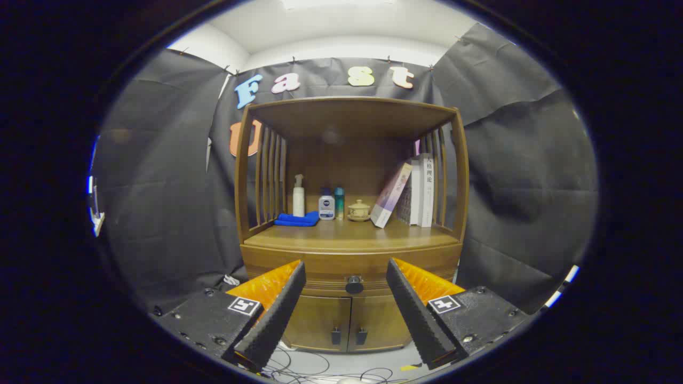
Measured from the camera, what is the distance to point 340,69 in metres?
0.90

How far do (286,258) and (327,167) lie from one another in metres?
0.49

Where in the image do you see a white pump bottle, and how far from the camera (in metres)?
[298, 196], 0.652 metres

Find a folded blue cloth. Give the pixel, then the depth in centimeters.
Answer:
(296, 219), 60.2 centimeters

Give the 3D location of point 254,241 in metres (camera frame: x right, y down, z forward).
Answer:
(-0.215, 0.126, 0.348)

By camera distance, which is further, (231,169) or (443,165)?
(231,169)

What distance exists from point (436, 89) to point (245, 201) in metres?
1.49

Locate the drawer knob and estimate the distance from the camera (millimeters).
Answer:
(353, 285), 304 millimeters

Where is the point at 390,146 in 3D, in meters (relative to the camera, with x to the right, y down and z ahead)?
(0.196, -0.243, 0.716)

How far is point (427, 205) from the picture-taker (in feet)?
1.68

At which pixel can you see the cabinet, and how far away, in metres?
(459, 176), 0.369 metres

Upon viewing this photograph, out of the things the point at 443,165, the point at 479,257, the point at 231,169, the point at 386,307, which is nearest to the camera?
the point at 386,307

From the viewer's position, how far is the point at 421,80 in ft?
3.03

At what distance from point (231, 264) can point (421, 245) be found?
1165 millimetres

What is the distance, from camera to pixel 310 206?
0.73 meters

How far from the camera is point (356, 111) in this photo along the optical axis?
1.402 feet

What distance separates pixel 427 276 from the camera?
10.0cm

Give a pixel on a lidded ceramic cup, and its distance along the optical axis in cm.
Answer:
[358,210], 66.4 cm

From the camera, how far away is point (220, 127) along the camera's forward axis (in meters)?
0.87

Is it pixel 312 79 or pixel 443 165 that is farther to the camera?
pixel 312 79

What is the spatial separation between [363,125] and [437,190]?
1.140ft

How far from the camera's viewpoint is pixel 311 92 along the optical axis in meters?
0.91

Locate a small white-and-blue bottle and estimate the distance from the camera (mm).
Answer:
(326,207), 659 mm
